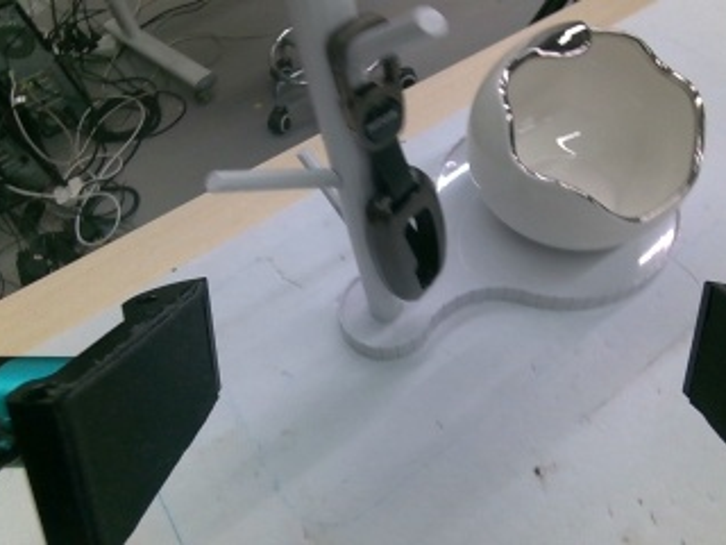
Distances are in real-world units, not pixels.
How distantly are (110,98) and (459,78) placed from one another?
1366 millimetres

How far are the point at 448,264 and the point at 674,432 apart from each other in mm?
160

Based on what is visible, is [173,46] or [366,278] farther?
[173,46]

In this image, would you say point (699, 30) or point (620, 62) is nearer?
point (620, 62)

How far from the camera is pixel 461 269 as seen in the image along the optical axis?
1.022 feet

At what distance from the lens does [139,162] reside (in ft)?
4.572

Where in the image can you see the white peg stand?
[345, 171]

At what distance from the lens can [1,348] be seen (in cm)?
35.9

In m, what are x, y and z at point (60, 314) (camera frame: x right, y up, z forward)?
(-0.215, -0.030, 0.368)

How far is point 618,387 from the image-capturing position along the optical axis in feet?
0.894

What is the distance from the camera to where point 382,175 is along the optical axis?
7.66 inches

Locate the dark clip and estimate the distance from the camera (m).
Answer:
(402, 210), 0.205 m

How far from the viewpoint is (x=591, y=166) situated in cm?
32.8

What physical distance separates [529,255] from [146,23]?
6.238ft

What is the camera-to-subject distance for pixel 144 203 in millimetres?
1310

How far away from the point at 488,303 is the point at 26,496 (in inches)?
11.26

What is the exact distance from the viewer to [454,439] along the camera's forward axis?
0.270m

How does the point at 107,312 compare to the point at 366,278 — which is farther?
the point at 107,312

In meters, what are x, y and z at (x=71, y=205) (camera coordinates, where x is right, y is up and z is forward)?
(-0.734, 0.169, 1.303)
